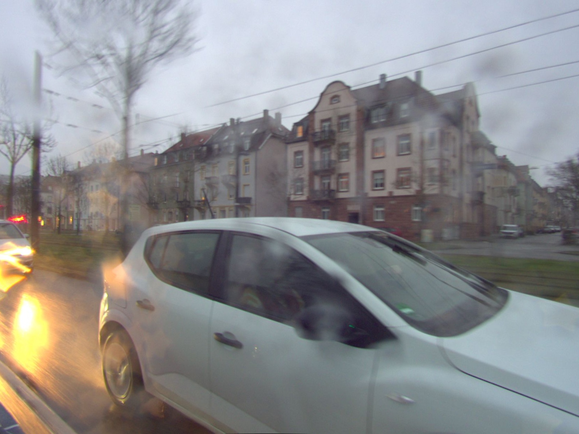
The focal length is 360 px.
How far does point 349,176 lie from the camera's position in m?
41.5

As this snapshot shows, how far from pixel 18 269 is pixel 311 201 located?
115 feet

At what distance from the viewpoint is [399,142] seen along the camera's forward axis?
3859cm

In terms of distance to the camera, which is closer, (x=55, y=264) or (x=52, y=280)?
(x=52, y=280)

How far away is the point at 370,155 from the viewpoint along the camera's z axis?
40.4 metres

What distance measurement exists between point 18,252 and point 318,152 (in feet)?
121

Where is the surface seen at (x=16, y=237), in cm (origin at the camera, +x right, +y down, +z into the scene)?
(-839, 62, 1064)

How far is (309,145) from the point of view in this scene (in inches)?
1767

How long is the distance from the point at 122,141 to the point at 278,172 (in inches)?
1747

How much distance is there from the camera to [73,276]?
9.47m

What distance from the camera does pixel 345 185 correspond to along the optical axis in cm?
4217

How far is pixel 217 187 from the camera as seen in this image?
55.7 m

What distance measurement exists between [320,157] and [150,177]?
39.1 meters

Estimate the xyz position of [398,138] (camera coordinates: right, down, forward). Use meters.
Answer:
(11.41, -7.97, 38.45)

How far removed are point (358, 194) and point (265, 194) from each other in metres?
15.8

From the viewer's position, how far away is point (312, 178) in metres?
44.6

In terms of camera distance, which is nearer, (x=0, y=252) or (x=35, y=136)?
(x=0, y=252)

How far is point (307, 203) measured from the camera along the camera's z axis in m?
45.4

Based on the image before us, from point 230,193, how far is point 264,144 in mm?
9054

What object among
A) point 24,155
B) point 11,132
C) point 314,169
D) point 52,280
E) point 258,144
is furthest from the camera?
point 258,144

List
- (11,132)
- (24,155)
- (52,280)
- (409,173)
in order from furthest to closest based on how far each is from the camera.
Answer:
(409,173), (24,155), (11,132), (52,280)

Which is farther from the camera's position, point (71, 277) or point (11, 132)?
point (11, 132)

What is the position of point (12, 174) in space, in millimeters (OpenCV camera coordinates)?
(-14774, -2232, 18423)
